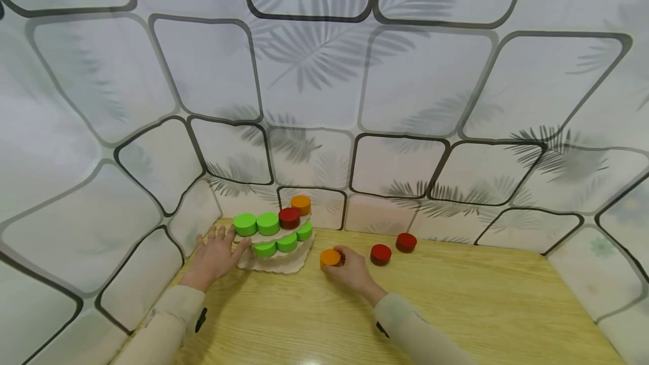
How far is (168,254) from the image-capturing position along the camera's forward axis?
564mm

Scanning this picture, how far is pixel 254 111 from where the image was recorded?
498mm

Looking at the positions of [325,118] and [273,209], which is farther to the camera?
[273,209]

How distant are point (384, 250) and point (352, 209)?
14.6 centimetres

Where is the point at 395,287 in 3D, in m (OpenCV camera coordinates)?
(0.179, 0.291, 0.606)

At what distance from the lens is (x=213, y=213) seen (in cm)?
73.5

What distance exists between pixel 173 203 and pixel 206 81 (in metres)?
0.301

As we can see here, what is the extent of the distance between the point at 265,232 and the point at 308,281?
175 mm

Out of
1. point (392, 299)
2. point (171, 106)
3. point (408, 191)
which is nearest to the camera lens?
point (392, 299)

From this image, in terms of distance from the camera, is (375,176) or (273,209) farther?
(273,209)

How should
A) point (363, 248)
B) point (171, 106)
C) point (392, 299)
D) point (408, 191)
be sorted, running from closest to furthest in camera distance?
point (392, 299) < point (171, 106) < point (408, 191) < point (363, 248)

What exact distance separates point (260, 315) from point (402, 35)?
0.656 metres

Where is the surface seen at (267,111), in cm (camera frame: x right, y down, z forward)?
(-11.4, -16.1, 49.6)

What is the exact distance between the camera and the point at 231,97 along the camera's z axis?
0.485 meters

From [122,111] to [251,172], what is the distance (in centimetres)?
27.7

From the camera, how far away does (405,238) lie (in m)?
0.688

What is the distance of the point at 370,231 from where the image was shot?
743mm

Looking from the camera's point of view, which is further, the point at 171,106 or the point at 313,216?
the point at 313,216

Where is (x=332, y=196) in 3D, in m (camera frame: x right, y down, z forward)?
(0.024, 0.043, 0.666)

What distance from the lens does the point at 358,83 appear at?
1.423ft

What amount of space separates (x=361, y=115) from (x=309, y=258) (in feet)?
1.392

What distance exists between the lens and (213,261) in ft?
1.617

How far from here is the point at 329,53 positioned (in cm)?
41.0
